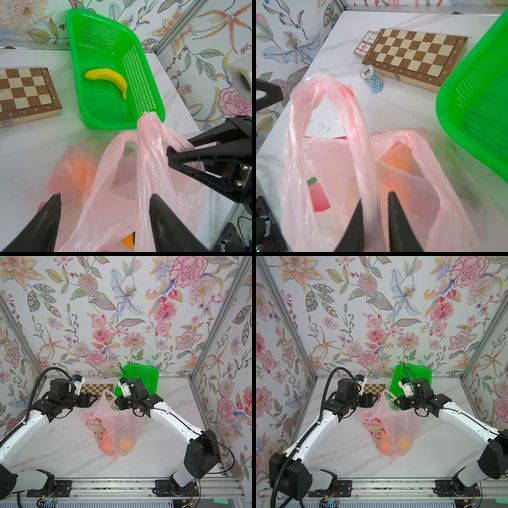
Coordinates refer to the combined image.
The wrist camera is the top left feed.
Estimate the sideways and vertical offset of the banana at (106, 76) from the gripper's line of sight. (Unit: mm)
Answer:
10 mm to the right / 5 mm up
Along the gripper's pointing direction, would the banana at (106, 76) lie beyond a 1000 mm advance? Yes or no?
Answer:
no
